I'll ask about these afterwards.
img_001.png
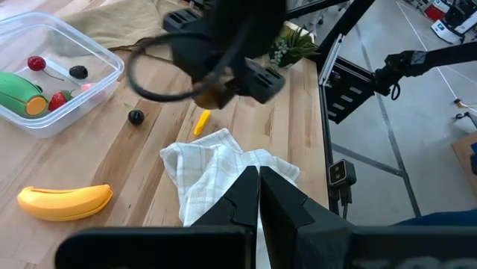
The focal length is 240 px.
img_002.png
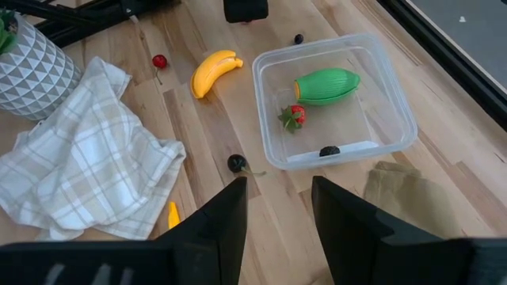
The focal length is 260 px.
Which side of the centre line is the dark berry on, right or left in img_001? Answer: left
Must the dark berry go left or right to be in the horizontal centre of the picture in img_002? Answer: left
